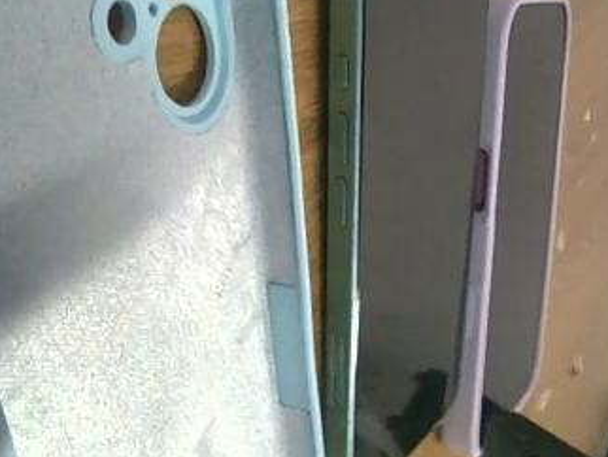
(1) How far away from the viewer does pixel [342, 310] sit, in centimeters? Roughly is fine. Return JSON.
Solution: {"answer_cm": 17}
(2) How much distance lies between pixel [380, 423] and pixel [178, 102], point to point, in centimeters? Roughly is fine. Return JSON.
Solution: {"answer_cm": 11}
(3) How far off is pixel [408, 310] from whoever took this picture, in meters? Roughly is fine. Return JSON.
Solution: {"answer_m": 0.20}
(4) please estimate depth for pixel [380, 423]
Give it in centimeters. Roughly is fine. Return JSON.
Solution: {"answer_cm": 20}
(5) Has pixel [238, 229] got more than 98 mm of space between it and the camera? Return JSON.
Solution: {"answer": true}
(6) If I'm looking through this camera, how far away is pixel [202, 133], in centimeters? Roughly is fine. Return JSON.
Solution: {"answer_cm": 12}
